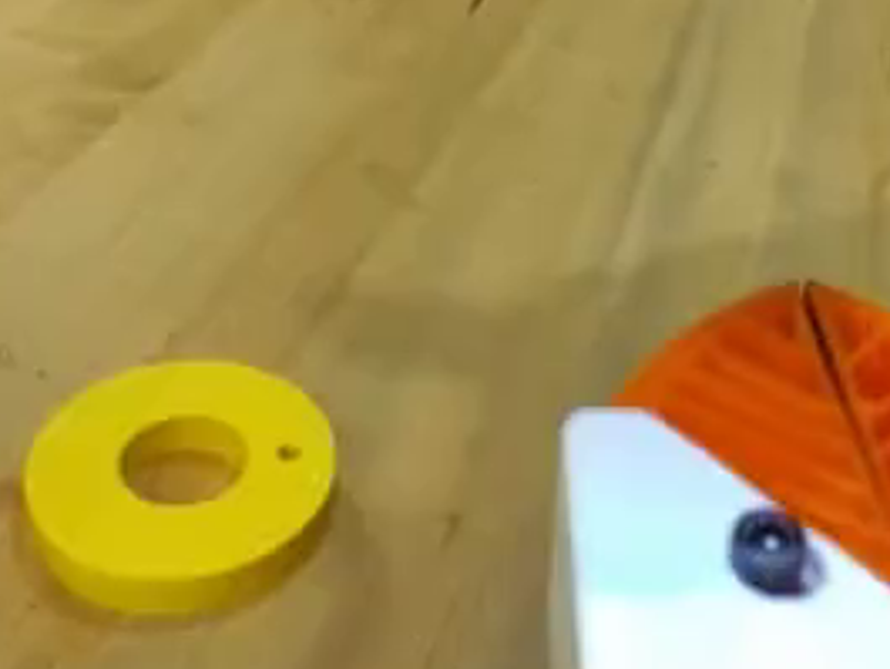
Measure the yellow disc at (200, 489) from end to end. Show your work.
Real size ≈ 8.5 cm
Edge pixels: (25, 489), (330, 489)
Apparent size = 330 − 25 = 305 px
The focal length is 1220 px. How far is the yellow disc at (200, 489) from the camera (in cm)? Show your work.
Depth = focal length × real size / apparent size = 1220 × 8.5 / 305 = 34.0 cm
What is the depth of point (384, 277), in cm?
46.2
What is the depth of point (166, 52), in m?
0.596
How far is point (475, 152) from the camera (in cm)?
54.3
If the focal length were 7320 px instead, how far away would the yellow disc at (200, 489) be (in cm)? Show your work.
Depth = focal length × real size / apparent size = 7320 × 8.5 / 305 = 204.0 cm
